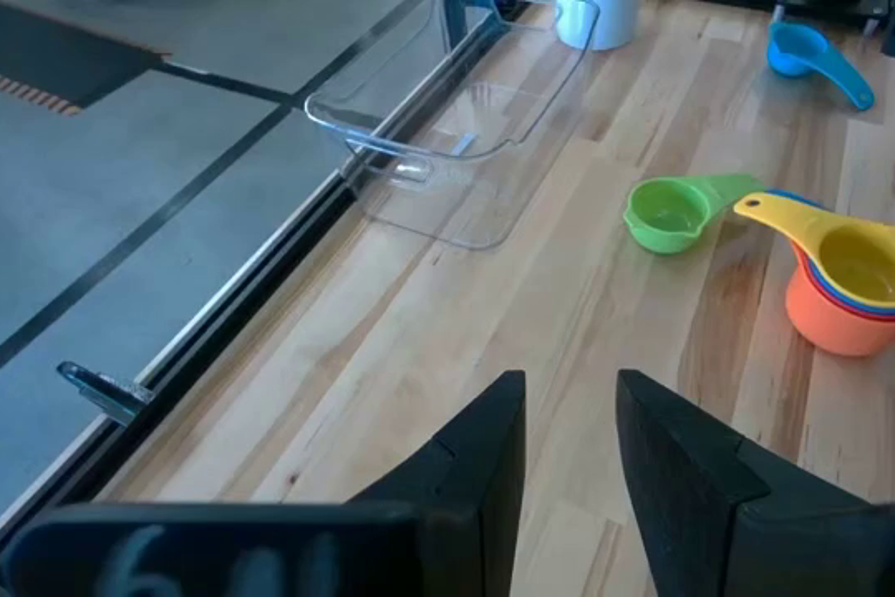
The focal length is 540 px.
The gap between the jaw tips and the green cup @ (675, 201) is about 37.8cm.
